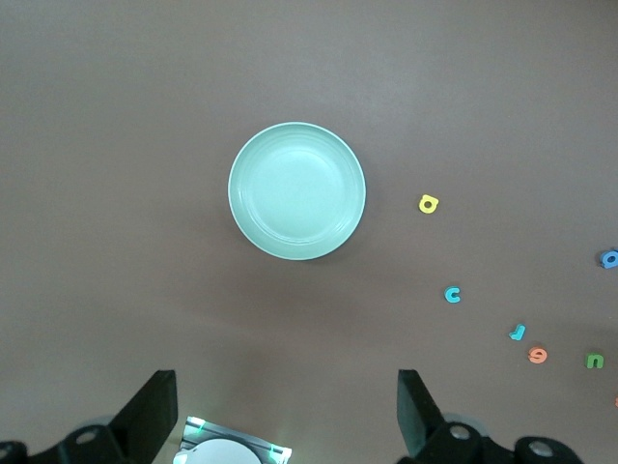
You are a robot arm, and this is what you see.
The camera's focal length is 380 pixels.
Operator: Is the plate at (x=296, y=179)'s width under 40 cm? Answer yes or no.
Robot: Yes.
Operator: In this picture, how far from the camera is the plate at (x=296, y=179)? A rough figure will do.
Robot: ~55 cm.
